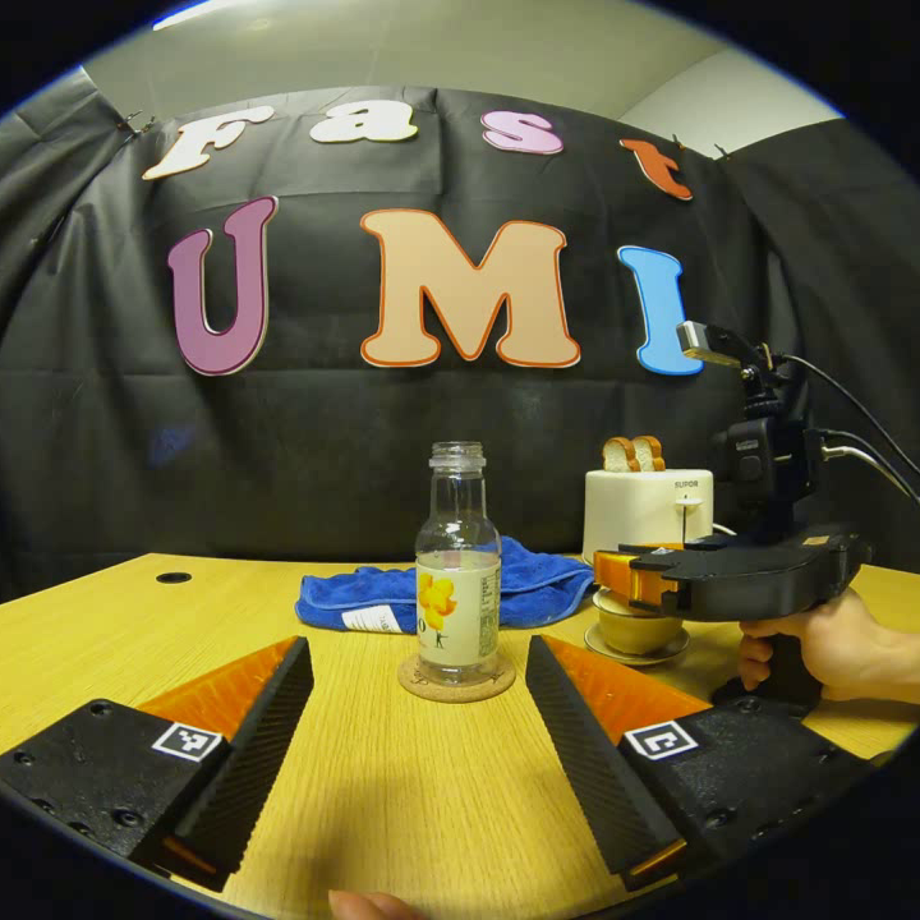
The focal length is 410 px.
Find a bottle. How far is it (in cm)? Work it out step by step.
Location: (456, 544)
Endpoints: (417, 564), (500, 564)
Apparent span = 500 − 417 = 83 px
True span ≈ 5.5 cm
Distance from the camera = focal length × true span / apparent span = 410 × 5.5 / 83 = 27.2 cm
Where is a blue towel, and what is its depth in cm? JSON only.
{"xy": [360, 598], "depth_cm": 41.8}
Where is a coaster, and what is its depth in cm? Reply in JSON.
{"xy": [435, 691], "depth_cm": 25.7}
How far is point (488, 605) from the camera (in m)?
0.26
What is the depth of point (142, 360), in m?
0.60
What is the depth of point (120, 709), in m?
0.07
